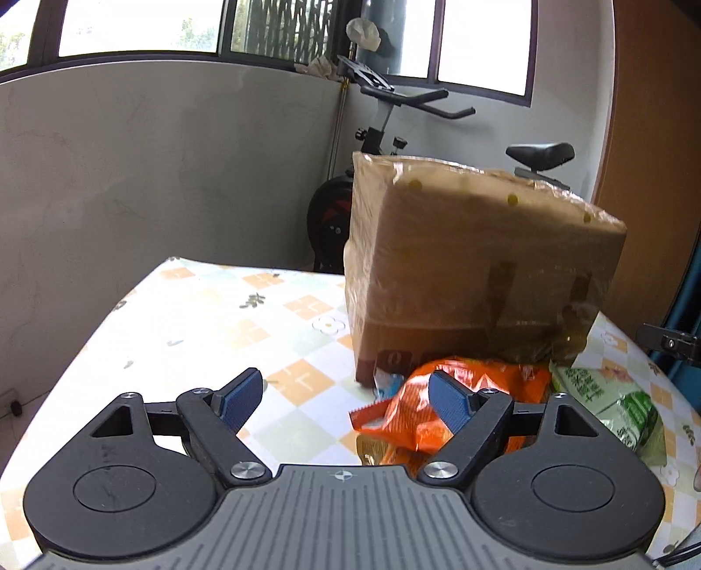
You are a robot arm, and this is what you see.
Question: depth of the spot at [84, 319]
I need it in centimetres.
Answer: Looks like 83.5cm.

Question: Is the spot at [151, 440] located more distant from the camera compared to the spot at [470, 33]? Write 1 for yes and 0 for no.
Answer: 0

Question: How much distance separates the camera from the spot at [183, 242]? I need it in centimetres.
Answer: Approximately 108.9cm.

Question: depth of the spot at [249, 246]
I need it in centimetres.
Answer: The depth is 137.3cm.

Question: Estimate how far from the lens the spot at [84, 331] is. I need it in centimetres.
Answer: The depth is 84.4cm.

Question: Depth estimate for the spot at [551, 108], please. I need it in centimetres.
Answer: It's about 93.4cm away.

